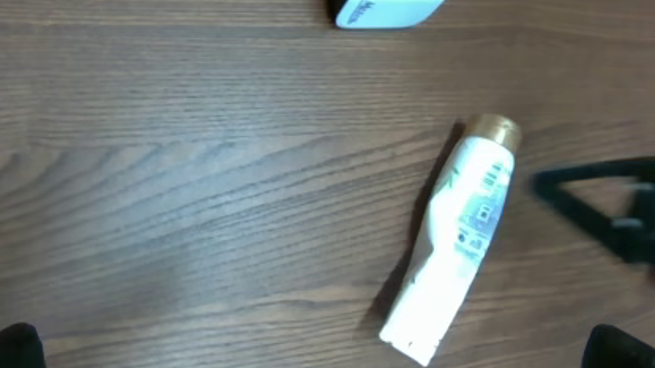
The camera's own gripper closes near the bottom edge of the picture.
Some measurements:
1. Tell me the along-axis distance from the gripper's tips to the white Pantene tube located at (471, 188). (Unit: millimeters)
approximately 299 mm
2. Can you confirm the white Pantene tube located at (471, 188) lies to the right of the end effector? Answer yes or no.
yes
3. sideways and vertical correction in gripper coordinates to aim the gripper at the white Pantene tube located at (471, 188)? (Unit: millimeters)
right by 135 mm, then down by 124 mm
